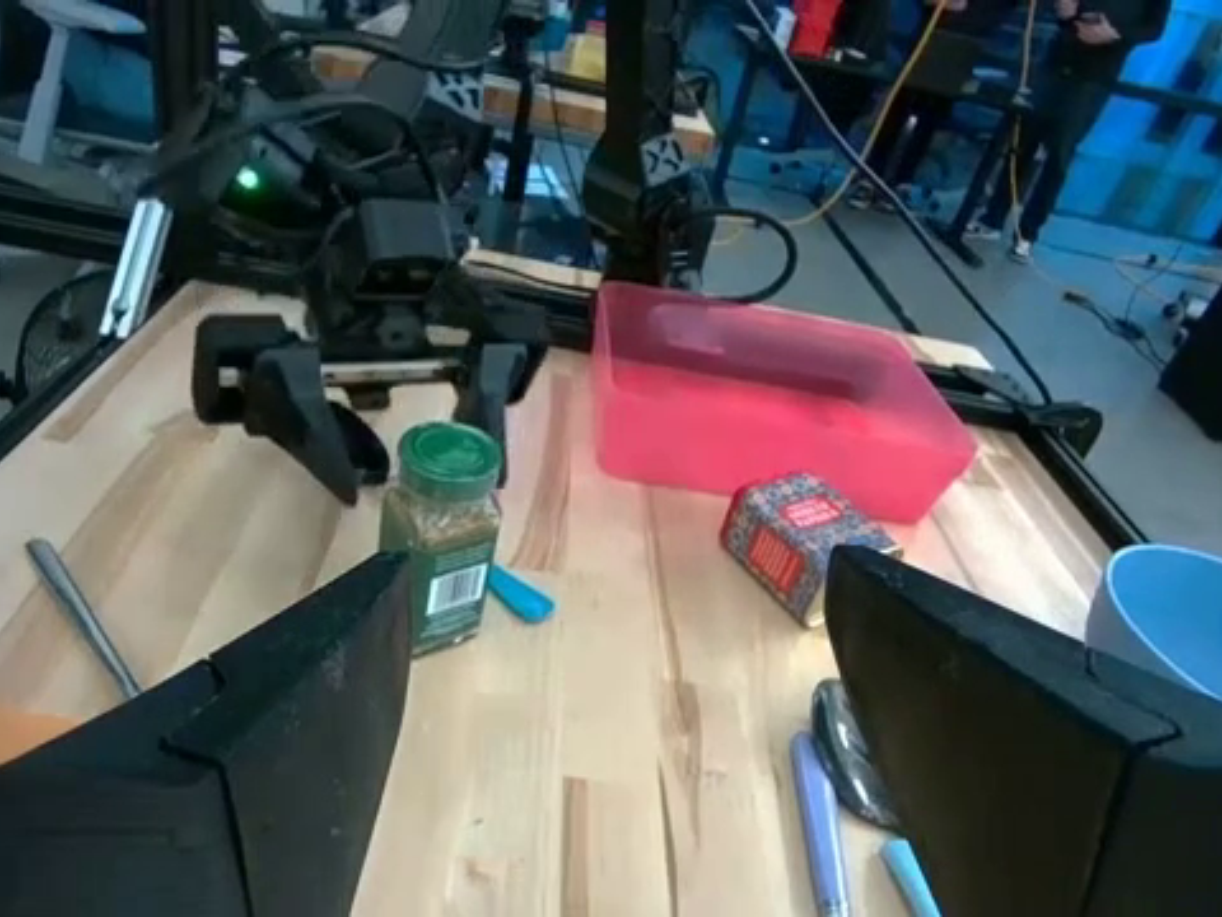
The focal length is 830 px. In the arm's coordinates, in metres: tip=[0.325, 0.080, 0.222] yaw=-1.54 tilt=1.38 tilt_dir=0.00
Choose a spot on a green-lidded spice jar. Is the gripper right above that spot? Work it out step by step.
Green-lidded spice jar: pixel (444, 518)
Spot straight below the gripper: below the image
Offset right in the image ≈ -0.040 m
Offset up in the image ≈ 0.197 m
Image right, in the arm's axes = (cos(yaw), sin(yaw)) = (cos(-1.54), sin(-1.54)) = (0.031, -1.000)
Image up, in the arm's axes = (-sin(yaw), cos(yaw)) = (1.000, 0.031)
Move = offset right × image right + offset up × image up = -0.040 × (0.031, -1.000) + 0.197 × (1.000, 0.031) = (0.196, 0.046) m
Target = tip + move = (0.325, 0.080) + (0.196, 0.046) = (0.521, 0.126) m
Length of the move = √(0.196² + 0.046²) = 0.201 m
Lined up (within 0.02 m)? 0.201 ≥ 0.02, so no
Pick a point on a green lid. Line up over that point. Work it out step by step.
Green lid: pixel (449, 454)
Spot straight below the gripper: below the image
Offset right in the image ≈ -0.041 m
Offset up in the image ≈ 0.214 m
Image right, in the arm's axes = (cos(yaw), sin(yaw)) = (cos(-1.54), sin(-1.54)) = (0.031, -1.000)
Image up, in the arm's axes = (-sin(yaw), cos(yaw)) = (1.000, 0.031)
Move = offset right × image right + offset up × image up = -0.041 × (0.031, -1.000) + 0.214 × (1.000, 0.031) = (0.213, 0.048) m
Target = tip + move = (0.325, 0.080) + (0.213, 0.048) = (0.538, 0.128) m
Length of the move = √(0.213² + 0.048²) = 0.218 m
Lined up to begin with (within 0.02 m)? 0.218 ≥ 0.02, so no
